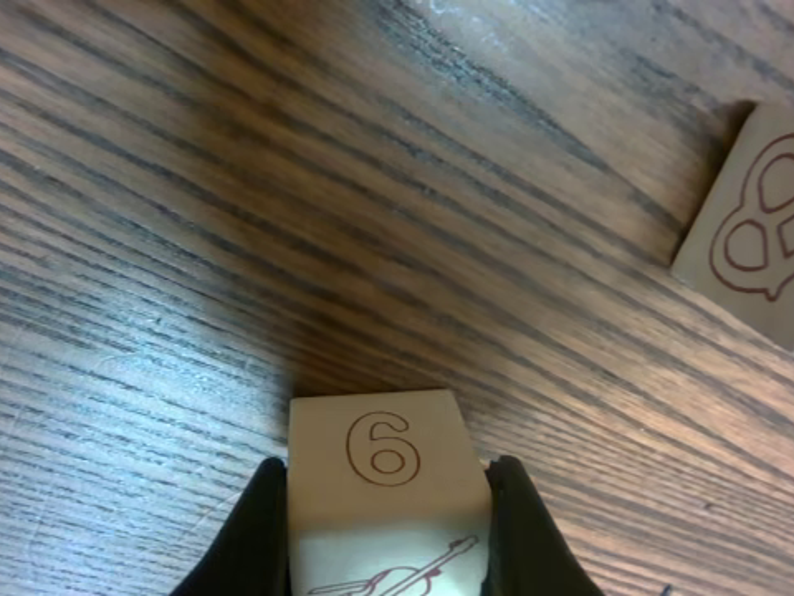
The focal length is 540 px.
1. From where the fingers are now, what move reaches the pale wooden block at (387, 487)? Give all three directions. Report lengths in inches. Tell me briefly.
It's 0.1 in to the right, 0.5 in up and 0.5 in back.
